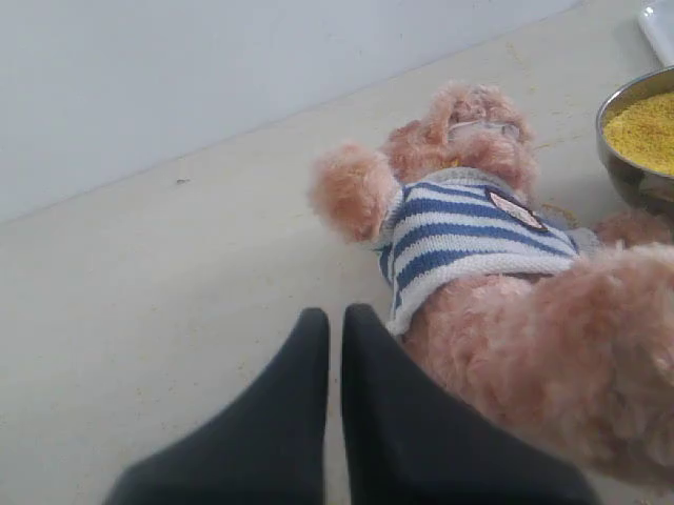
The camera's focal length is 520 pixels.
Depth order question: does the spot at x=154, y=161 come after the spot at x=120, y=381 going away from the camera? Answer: Yes
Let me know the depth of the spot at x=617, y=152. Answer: Roughly 30.4 cm
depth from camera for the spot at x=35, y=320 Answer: Roughly 50.1 cm
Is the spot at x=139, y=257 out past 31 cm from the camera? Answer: Yes
